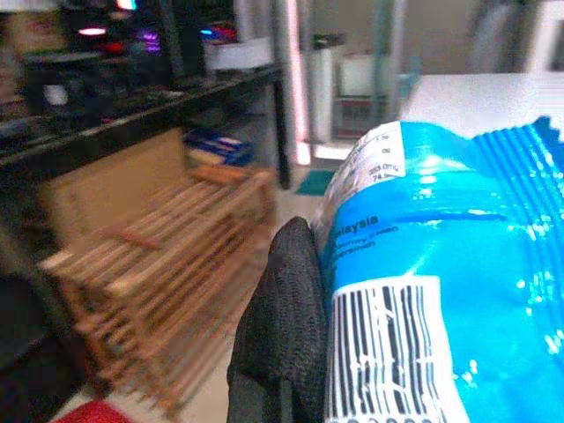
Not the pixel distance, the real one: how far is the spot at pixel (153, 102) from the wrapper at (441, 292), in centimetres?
I get 113.5 cm.
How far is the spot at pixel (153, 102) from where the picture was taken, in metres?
About 1.062 m.
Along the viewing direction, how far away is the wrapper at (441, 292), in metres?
The depth is 0.062 m.
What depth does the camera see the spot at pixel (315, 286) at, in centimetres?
The camera is 6.8 cm from the spot at pixel (315, 286).
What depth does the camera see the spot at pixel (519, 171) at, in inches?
The spot at pixel (519, 171) sits about 3.2 in away.
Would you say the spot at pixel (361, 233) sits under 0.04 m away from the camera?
Nope
